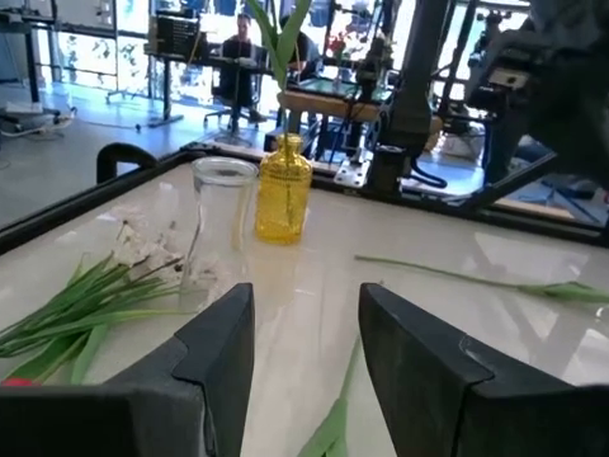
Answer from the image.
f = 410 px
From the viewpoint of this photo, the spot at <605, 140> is 27 centimeters away.
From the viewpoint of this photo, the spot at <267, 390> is 29 centimeters away.
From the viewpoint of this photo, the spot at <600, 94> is 27 centimeters away.
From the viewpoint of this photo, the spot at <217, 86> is 370 centimeters away.
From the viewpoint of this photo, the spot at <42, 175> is 240 centimeters away.
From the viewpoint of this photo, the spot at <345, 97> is 171 centimeters away.
